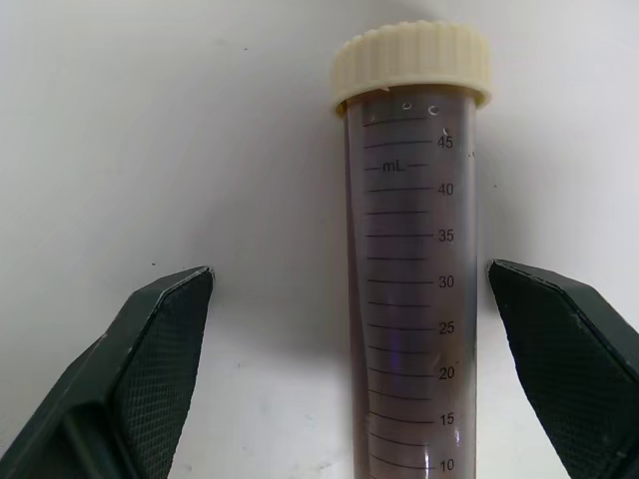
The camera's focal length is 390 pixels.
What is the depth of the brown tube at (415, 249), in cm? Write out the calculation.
Actual size: about 2.7 cm
Edges: (347, 249), (475, 249)
Apparent size = 475 - 347 = 128 px
Depth = focal length * actual size / apparent size = 390 * 2.7 / 128 = 8.2 cm
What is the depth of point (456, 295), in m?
0.081
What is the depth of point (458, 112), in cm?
7.9
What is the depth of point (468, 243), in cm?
8.2
